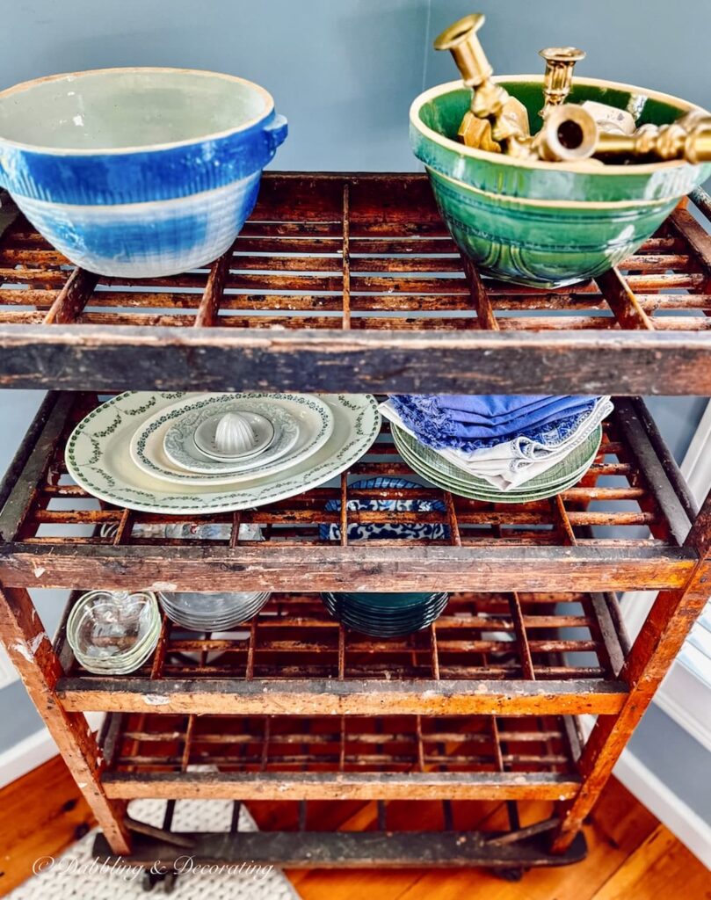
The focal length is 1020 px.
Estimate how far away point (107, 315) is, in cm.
108.5
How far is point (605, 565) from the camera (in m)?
1.154
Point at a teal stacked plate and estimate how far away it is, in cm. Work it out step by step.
Pixel: (486, 489)
Opposite edges: (403, 459), (584, 474)
Span in pixels = √((584 − 403)² + (474 − 459)²) = 182 px
Actual span ≈ 22.0 cm
Distance from the camera = focal length × actual span / span in pixels = 1020 × 22.0 / 182 = 123.3 cm
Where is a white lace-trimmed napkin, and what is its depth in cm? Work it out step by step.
Pixel: (511, 453)
Opposite edges: (387, 418), (589, 437)
Span in pixels = √((589 − 387)² + (437 − 418)²) = 203 px
Actual span ≈ 24.2 cm
Distance from the camera = focal length × actual span / span in pixels = 1020 × 24.2 / 203 = 121.6 cm
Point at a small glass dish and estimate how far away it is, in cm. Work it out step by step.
Pixel: (113, 630)
Opposite edges: (69, 644), (159, 614)
Span in pixels = √((159 − 69)² + (644 − 614)²) = 95 px
Actual span ≈ 12.9 cm
Distance from the camera = focal length × actual span / span in pixels = 1020 × 12.9 / 95 = 138.5 cm
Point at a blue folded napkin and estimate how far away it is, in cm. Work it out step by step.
Pixel: (488, 436)
Opposite edges: (402, 417), (589, 414)
Span in pixels = √((589 − 402)² + (417 − 414)²) = 187 px
Actual span ≈ 22.9 cm
Distance from the camera = focal length × actual span / span in pixels = 1020 × 22.9 / 187 = 124.9 cm
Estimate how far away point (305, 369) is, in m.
0.959
